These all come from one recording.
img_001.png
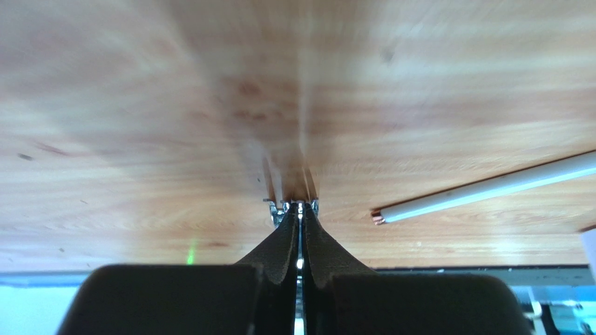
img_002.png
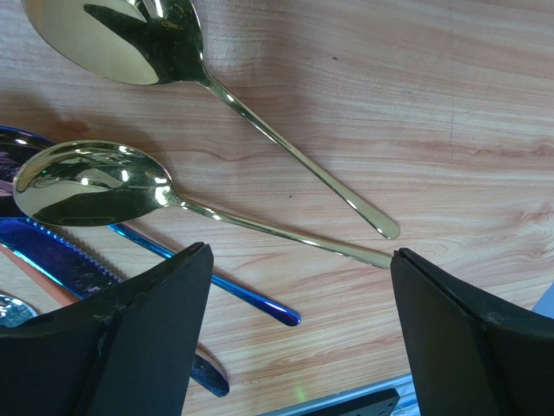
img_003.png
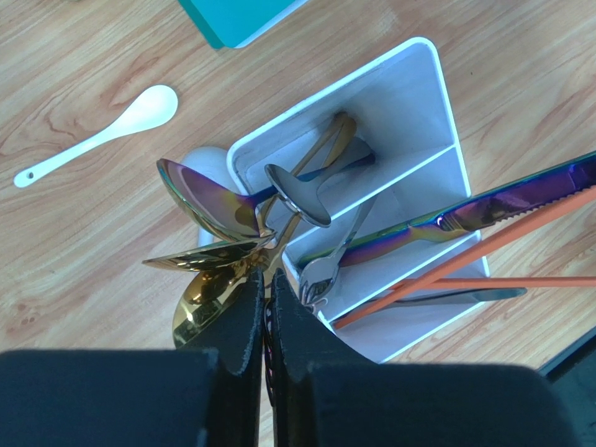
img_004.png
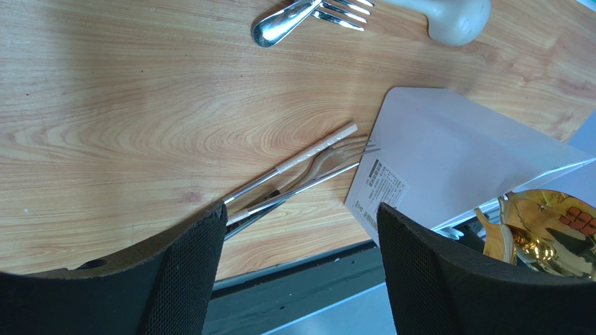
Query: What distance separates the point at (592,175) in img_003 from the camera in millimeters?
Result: 175 millimeters
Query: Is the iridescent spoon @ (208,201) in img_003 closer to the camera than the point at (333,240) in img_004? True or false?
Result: True
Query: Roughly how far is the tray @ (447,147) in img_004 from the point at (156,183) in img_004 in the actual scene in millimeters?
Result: 211 millimeters
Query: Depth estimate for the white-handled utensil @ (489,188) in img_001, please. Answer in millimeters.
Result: 123 millimeters
